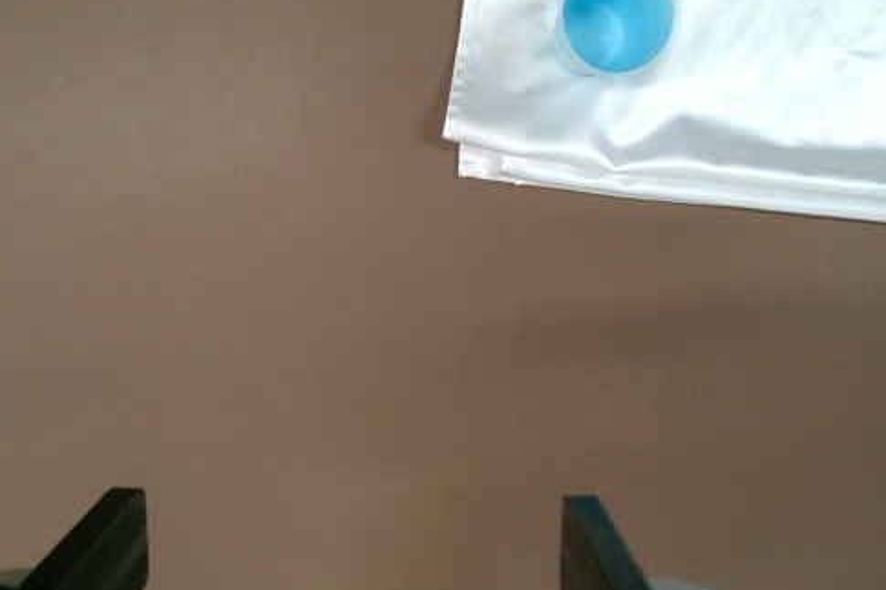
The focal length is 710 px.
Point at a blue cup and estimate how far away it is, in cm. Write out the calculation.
Position in the image: (616, 19)
Opposite edges: (559, 16), (673, 16)
Span in the image = 673 − 559 = 114 px
True span ≈ 7.6 cm
Distance = focal length × true span / span in the image = 710 × 7.6 / 114 = 47.3 cm
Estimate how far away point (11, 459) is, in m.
0.623
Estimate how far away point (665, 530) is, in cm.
61.1
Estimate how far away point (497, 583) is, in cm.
62.5
